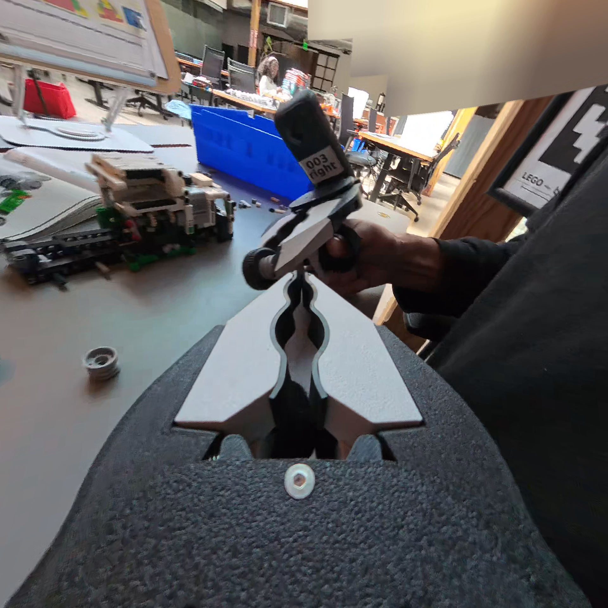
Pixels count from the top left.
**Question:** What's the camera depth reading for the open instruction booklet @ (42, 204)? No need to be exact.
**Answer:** 281 millimetres

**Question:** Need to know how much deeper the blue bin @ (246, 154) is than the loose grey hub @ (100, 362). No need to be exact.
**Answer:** 343 millimetres

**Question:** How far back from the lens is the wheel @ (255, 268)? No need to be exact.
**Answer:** 176 millimetres

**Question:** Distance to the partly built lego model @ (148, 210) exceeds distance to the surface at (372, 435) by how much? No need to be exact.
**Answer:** 178 millimetres

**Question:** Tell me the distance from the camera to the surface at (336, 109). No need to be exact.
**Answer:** 4340 millimetres

